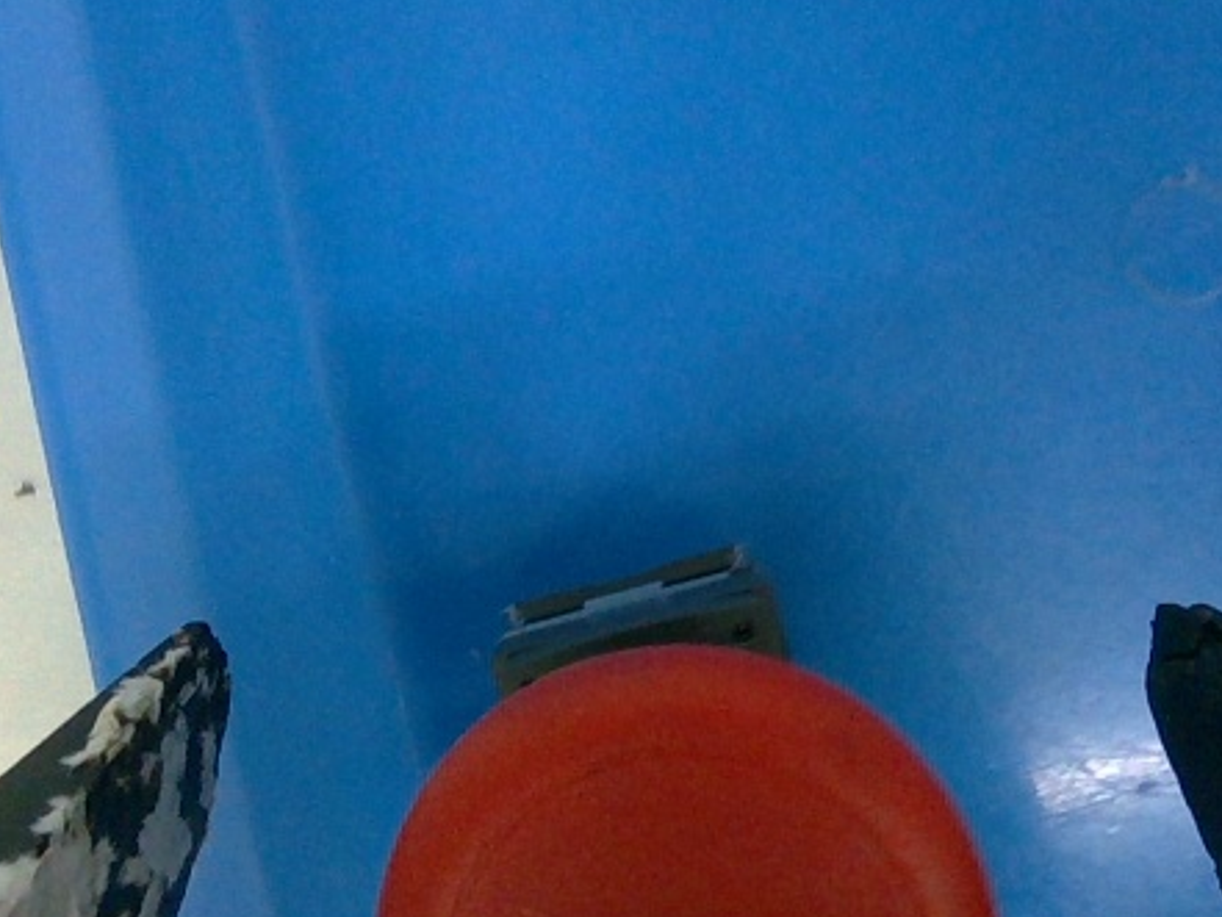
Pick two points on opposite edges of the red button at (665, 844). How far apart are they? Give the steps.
Actual size ~ 3.7 cm
Edges: (397, 844), (973, 844)
Apparent size = 973 - 397 = 576 px
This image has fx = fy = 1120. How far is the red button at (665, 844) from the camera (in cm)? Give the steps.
Distance from the camera = focal length * actual size / apparent size = 1120 * 3.7 / 576 = 7.2 cm
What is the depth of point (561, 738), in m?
0.071
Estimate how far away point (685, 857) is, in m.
0.071
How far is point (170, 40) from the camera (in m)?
0.139
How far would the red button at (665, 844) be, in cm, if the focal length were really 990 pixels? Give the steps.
Distance from the camera = focal length * actual size / apparent size = 990 * 3.7 / 576 = 6.4 cm
